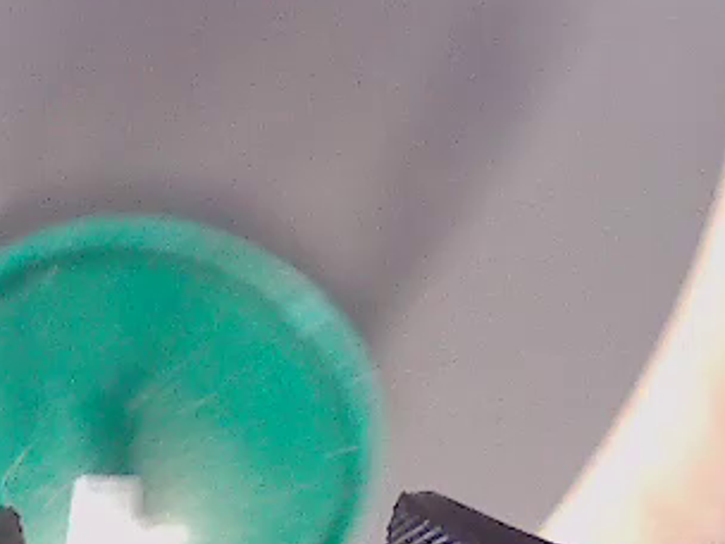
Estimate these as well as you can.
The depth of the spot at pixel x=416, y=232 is 0.119 m.
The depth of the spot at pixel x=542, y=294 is 0.129 m.
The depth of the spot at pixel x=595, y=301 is 0.134 m.
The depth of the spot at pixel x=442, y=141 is 0.119 m.
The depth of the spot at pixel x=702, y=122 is 0.143 m.
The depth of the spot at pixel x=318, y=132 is 0.112 m.
